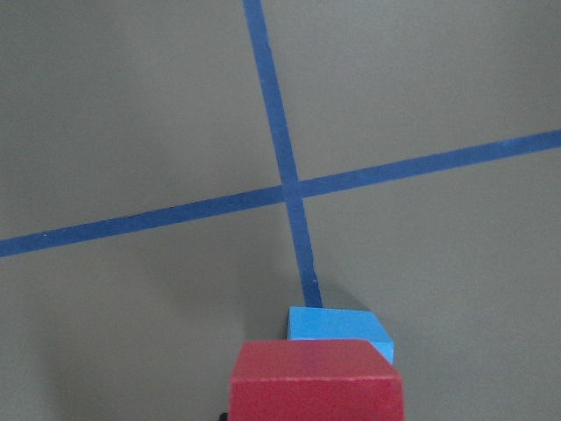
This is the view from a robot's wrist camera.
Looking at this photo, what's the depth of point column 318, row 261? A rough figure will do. 10 in
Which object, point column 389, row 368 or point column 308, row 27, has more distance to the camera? point column 308, row 27
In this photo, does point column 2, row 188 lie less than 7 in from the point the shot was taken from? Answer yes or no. no
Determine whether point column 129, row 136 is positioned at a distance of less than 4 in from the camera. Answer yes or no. no
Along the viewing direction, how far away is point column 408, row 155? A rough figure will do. 9 in
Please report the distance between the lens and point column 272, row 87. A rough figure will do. 9 in
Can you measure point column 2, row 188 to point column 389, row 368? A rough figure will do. 9 in
